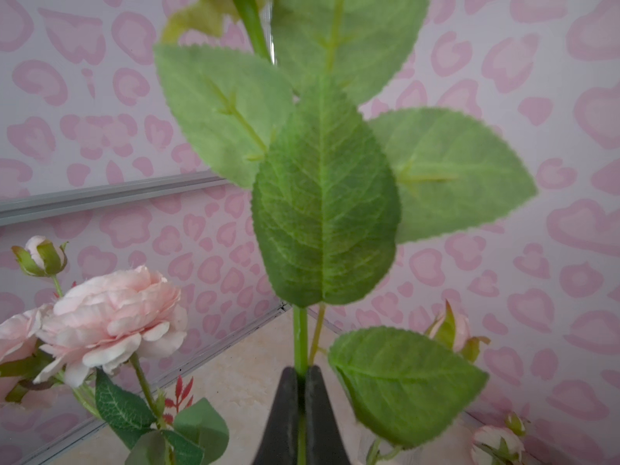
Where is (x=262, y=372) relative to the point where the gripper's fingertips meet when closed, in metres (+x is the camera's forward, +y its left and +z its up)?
(0.491, 0.102, -0.246)

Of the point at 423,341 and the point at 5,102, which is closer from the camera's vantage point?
the point at 423,341

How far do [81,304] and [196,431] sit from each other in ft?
0.300

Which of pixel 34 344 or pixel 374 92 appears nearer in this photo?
pixel 374 92

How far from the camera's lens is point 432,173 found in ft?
0.219

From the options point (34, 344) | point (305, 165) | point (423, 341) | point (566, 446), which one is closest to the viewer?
point (305, 165)

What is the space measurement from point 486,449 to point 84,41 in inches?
34.21

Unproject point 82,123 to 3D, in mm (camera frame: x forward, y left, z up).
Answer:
(417, 379, 170)

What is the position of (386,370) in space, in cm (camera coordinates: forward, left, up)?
(8.6, -2.5, -4.2)

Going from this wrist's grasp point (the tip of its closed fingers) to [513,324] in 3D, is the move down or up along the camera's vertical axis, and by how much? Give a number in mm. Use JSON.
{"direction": "down", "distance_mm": 90}

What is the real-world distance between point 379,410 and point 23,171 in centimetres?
57.0

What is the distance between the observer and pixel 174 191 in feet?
1.670

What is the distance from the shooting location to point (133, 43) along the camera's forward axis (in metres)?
0.440

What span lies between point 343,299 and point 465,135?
53mm

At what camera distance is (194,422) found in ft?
0.472

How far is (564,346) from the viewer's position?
15.77 inches

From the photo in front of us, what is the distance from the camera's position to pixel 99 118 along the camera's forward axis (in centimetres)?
43.0

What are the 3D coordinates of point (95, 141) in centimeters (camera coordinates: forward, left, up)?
(43.4, 37.1, 14.8)

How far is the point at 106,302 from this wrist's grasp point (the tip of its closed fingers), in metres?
0.117

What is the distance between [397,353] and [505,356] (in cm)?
50.5

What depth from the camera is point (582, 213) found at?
35.7 centimetres

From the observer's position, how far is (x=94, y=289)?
145 mm

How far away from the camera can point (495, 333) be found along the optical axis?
0.461 metres

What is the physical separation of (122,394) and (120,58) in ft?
1.686

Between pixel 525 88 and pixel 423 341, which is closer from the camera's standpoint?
pixel 423 341

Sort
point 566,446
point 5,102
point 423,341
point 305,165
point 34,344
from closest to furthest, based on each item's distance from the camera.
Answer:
point 305,165
point 423,341
point 34,344
point 5,102
point 566,446

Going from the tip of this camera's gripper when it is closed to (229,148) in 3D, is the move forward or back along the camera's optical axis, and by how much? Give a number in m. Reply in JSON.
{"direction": "back", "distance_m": 0.019}
